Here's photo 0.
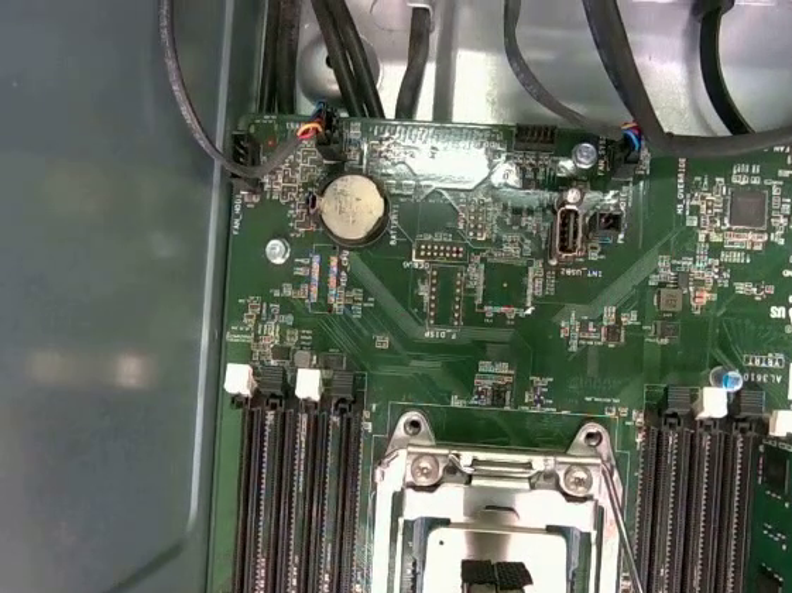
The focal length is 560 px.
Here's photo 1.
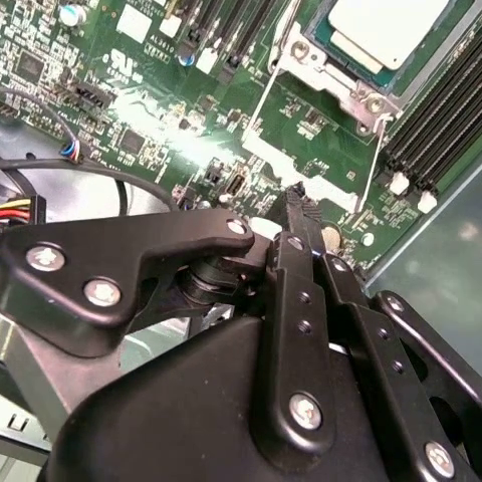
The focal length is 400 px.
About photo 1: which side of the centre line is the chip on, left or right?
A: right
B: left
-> B: left
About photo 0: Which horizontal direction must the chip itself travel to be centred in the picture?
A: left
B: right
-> A: left
